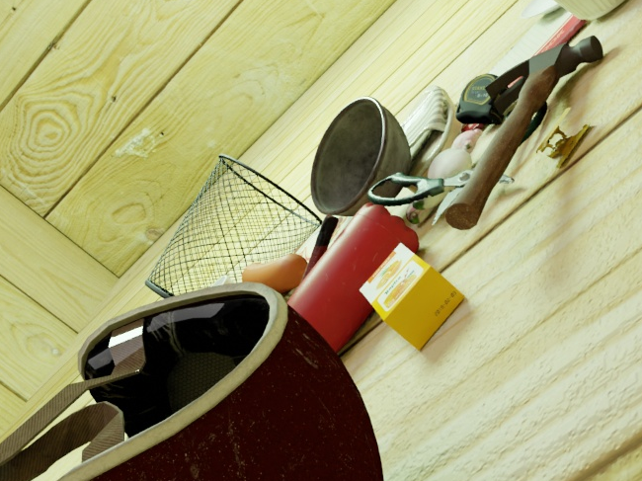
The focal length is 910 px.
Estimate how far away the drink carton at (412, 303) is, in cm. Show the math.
Edges: (378, 267), (443, 324)
Actual span across the view ~ 7.6 cm
Span in pixels = sqrt((443 - 378)**2 + (324 - 267)**2) = 86 px
Depth = focal length * actual span / span in pixels = 910 * 7.6 / 86 = 80.4 cm
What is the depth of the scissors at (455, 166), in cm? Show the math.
Edges: (371, 202), (543, 105)
Actual span across the view ~ 19.9 cm
Span in pixels = sqrt((543 - 371)**2 + (202 - 105)**2) = 197 px
Depth = focal length * actual span / span in pixels = 910 * 19.9 / 197 = 91.9 cm
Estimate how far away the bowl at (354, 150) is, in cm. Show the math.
Edges: (311, 197), (400, 125)
Actual span across the view ~ 13.4 cm
Span in pixels = sqrt((400 - 311)**2 + (197 - 125)**2) = 114 px
Depth = focal length * actual span / span in pixels = 910 * 13.4 / 114 = 107.0 cm
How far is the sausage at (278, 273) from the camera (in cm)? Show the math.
Edges: (242, 280), (307, 262)
Actual span across the view ~ 7.9 cm
Span in pixels = sqrt((307 - 242)**2 + (280 - 262)**2) = 67 px
Depth = focal length * actual span / span in pixels = 910 * 7.9 / 67 = 107.3 cm
